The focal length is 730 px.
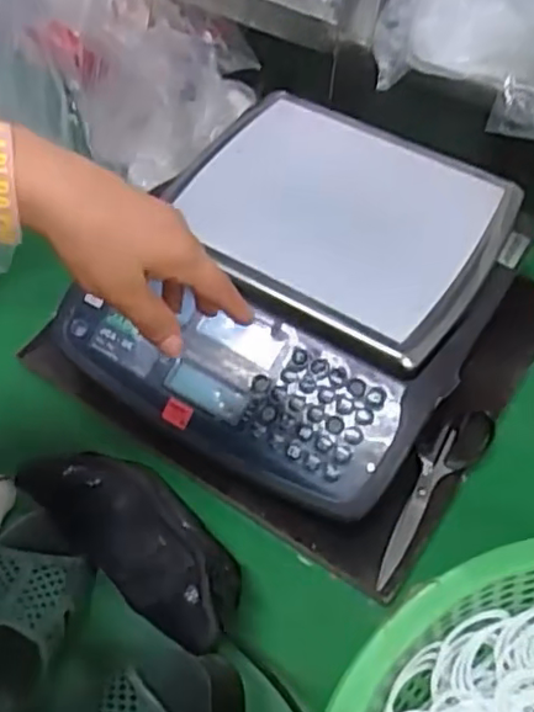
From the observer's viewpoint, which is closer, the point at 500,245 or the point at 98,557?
the point at 98,557

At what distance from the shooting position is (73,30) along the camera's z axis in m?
0.798

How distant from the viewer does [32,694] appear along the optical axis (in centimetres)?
53.9

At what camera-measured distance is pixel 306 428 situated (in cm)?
61.3

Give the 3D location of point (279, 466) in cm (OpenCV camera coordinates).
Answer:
(1.0, 9.2, 60.9)

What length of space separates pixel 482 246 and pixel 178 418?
12.40 inches

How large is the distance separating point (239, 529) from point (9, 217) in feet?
1.303

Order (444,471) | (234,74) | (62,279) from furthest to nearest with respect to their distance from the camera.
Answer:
(234,74)
(62,279)
(444,471)

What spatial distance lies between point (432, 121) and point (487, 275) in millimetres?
214

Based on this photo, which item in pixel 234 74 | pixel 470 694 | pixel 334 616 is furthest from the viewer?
pixel 234 74

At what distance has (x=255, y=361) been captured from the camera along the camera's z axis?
644mm

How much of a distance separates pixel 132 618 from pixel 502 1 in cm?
64.2

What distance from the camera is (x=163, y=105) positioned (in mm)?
869

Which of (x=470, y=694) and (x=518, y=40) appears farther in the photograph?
(x=518, y=40)

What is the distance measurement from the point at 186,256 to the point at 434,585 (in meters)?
0.278

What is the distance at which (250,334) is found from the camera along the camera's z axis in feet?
2.115

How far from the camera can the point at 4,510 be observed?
61.9cm

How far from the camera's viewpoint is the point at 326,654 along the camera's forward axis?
59.0 centimetres

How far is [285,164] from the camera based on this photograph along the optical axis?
77.1 centimetres

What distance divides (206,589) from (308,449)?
0.147 metres

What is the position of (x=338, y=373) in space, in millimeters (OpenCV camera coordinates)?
(60, 15, 619)

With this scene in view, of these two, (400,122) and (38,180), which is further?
(400,122)

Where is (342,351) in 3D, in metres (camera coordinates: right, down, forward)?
(0.063, -0.003, 0.623)
